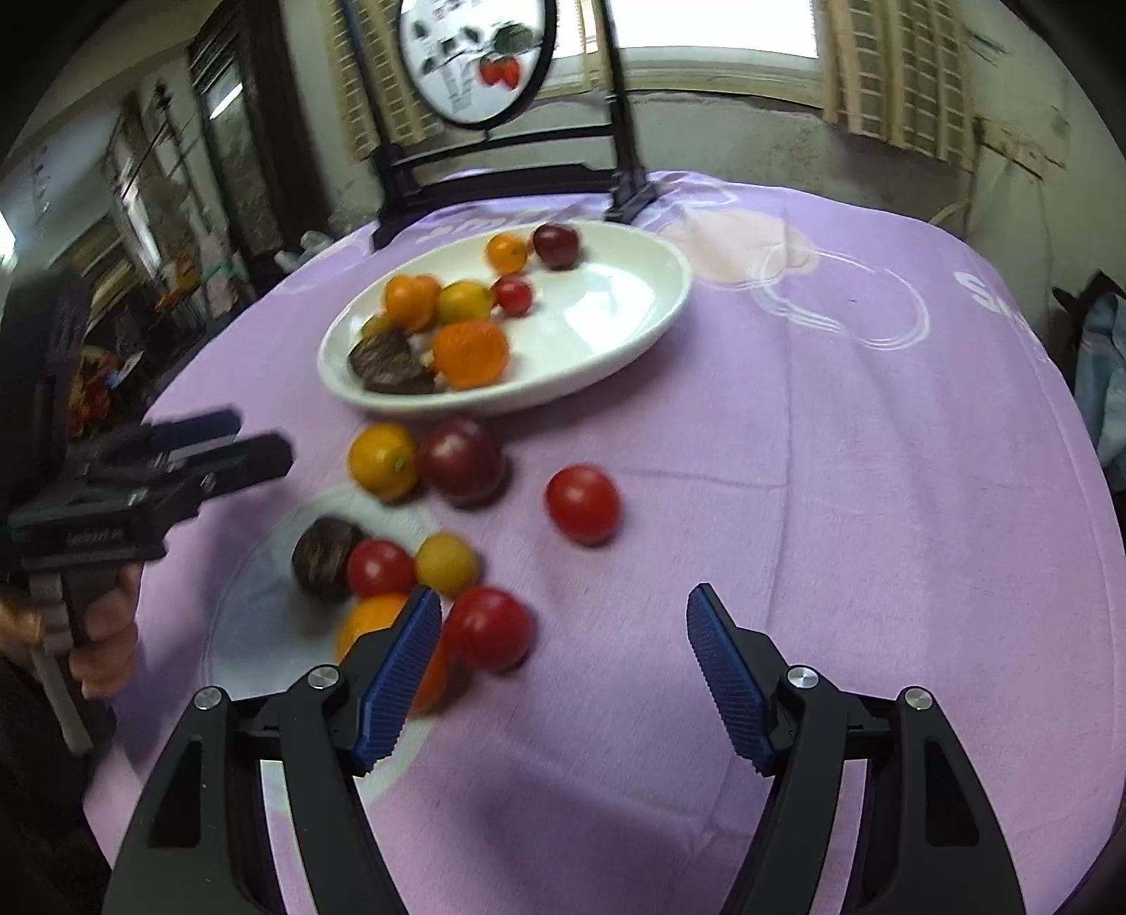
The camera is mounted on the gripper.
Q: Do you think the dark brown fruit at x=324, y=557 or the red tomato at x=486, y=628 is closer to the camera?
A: the red tomato
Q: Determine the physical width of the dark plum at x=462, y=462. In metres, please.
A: around 0.040 metres
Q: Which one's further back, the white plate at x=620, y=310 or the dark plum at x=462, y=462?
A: the white plate
